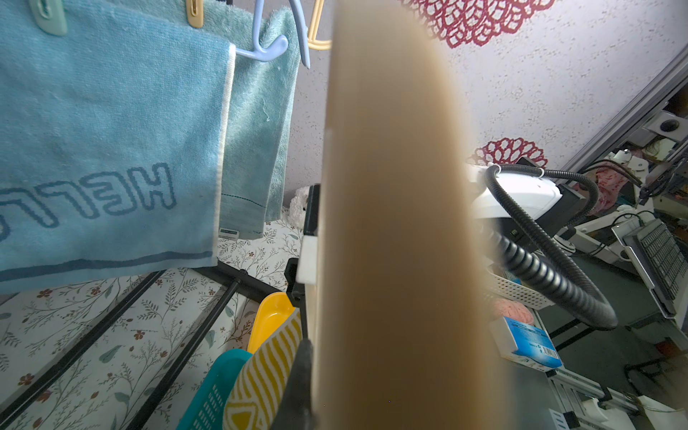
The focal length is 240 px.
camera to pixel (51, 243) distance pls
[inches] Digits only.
9.1
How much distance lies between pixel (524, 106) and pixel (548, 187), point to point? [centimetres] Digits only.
44.3
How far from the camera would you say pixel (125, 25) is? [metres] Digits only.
0.166
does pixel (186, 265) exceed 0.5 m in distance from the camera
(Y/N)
N
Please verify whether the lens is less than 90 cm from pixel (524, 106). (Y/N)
Y
